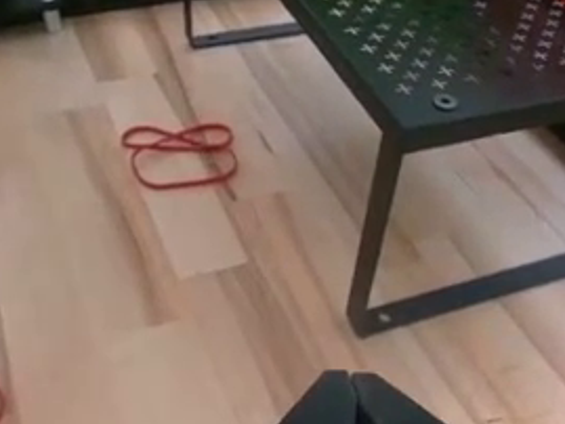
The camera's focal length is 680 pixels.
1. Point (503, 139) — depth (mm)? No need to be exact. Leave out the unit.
486
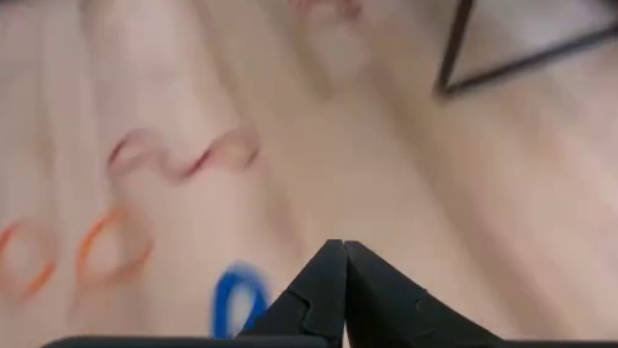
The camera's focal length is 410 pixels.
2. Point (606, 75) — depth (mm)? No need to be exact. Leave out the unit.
367
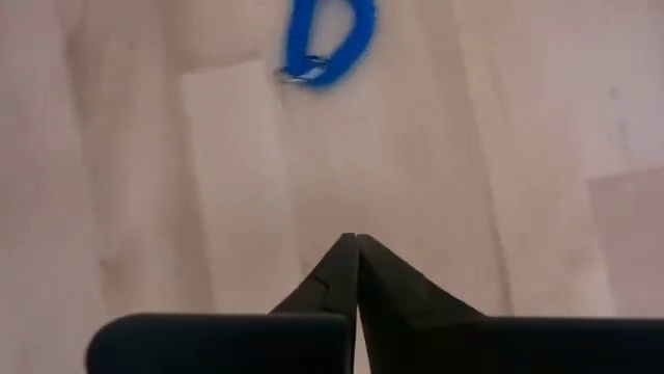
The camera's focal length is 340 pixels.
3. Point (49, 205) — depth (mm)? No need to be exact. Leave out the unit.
156
